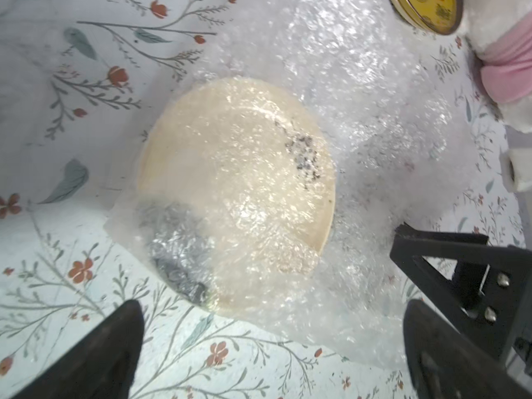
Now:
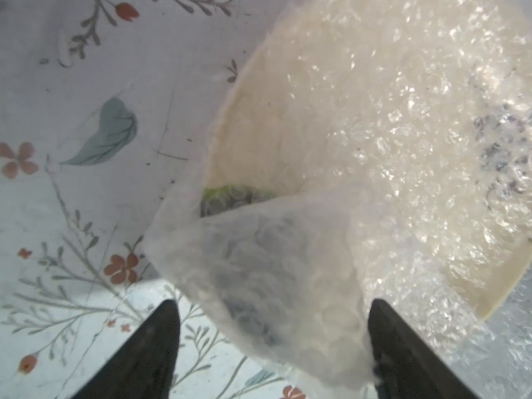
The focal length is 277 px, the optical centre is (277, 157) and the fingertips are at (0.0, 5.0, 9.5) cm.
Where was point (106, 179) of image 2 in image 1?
[69, 209]
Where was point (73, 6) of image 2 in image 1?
[48, 113]
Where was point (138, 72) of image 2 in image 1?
[88, 143]
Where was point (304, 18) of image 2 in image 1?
[177, 105]
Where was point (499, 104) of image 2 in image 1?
[292, 134]
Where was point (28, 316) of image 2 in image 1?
[8, 322]
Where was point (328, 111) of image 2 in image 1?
[200, 147]
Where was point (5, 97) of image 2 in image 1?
[2, 168]
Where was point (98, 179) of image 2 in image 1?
[63, 210]
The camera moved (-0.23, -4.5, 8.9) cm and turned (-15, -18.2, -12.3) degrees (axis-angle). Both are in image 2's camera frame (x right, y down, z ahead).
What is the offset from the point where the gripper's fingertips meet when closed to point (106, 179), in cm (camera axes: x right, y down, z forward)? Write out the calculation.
Match in image 1: (69, 209)
Lens distortion: small
Corrected for the turn = (69, 209) rotated by (15, 18.2, 12.3) degrees = (185, 103)
Disparity in x = 185 − 106 = 79 px
Pixels from centre = 185 − 277 = -92 px
Depth = (focal length × move right − pixels from centre × move ahead) / disparity = (277 × (-0.23) − (-92) × 8.9) / 79 = (-63.71 − (-818.8)) / 79 = 755.09 / 79 = 9.6 cm
Right of the camera = (x − centre x) × depth / focal length = (106 − 277) × 9.6 / 277 = -5.9 cm
Down from the camera = (y − centre y) × depth / focal length = (179 − 157) × 9.6 / 277 = 0.8 cm
From the fingertips = (right, down, depth) − fingertips = (-5.9, 0.8, 9.6) − (0.0, 5.0, 9.5) = (-5.9, -4.2, 0.1) cm
Between the fingers? no
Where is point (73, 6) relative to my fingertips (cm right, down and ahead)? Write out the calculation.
Match in image 1: (48, 113)
Lens distortion: small
Corrected for the turn = (48, 113) rotated by (15, 18.2, 12.3) degrees = (175, 13)
Disparity in x = 175 − 73 = 102 px
Pixels from centre = 175 − 277 = -102 px
Depth = (focal length × move right − pixels from centre × move ahead) / disparity = (277 × (-0.23) − (-102) × 8.9) / 102 = (-63.71 − (-907.8)) / 102 = 844.09 / 102 = 8.3 cm
Right of the camera ≈ -6.1 cm
Down from the camera ≈ -4.2 cm
From the fingertips = (right, down, depth) − fingertips = (-6.1, -4.2, 8.3) − (0.0, 5.0, 9.5) = (-6.1, -9.2, -1.2) cm
Between the fingers? no
